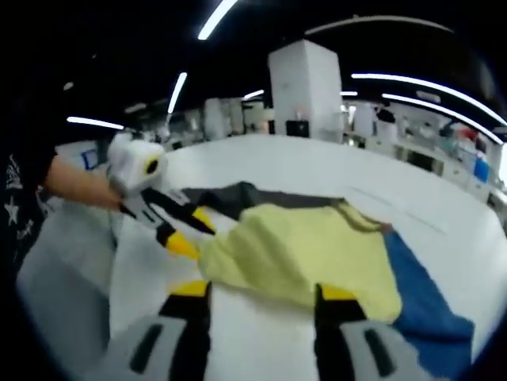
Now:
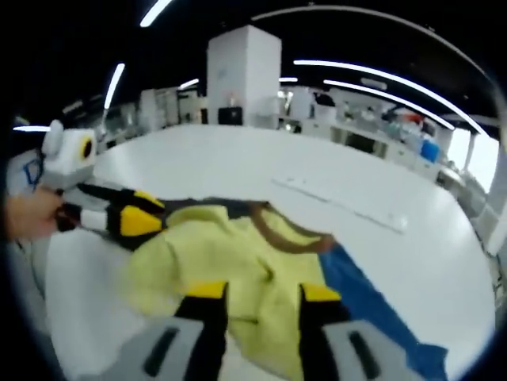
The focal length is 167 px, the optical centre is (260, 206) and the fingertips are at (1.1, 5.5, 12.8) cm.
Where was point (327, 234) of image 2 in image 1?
[388, 224]
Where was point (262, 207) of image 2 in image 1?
[340, 201]
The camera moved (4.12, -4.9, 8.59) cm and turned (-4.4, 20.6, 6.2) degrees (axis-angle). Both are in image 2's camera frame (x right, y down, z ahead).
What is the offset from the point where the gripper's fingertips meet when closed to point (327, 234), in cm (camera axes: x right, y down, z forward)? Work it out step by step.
Match in image 1: (388, 224)
Lens distortion: noticeable, but triangulation still works here
Without the rotation = (388, 224) rotated by (4.4, -20.6, -6.2) degrees = (311, 200)
Parallax in y = 200 - 234 = -34 px
Pixels from centre = 200 - 206 = -6 px
Depth = (focal length * move down - pixels from centre * move ahead) / parallax = (167 * (-4.9) - (-6) * 8.59) / (-34) = (-818.3 - (-51.54)) / (-34) = -766.76 / (-34) = 22.6 cm
Right of the camera: about 9.8 cm
Down from the camera: about 4.1 cm
From the fingertips = (right, down, depth) - fingertips = (9.8, 4.1, 22.6) - (1.1, 5.5, 12.8) = (8.7, -1.4, 9.8) cm
If I closed now, would that point be between the fingertips? no
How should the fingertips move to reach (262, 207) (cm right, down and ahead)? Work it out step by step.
Match in image 1: (340, 201)
Lens distortion: small
Without the rotation = (340, 201) rotated by (4.4, -20.6, -6.2) degrees = (273, 184)
Parallax in y = 184 - 207 = -23 px
Pixels from centre = 184 - 206 = -22 px
Depth = (focal length * move down - pixels from centre * move ahead) / parallax = (167 * (-4.9) - (-22) * 8.59) / (-23) = (-818.3 - (-188.98)) / (-23) = -629.32 / (-23) = 27.4 cm
Right of the camera = (x - centre x) * depth / focal length = (262 - 260) * 27.4 / 167 = 0.3 cm
Down from the camera = (y - centre y) * depth / focal length = (207 - 206) * 27.4 / 167 = 0.2 cm
From the fingertips = (right, down, depth) - fingertips = (0.3, 0.2, 27.4) - (1.1, 5.5, 12.8) = (-0.8, -5.3, 14.6) cm
If I closed now, would that point be between the fingertips? no
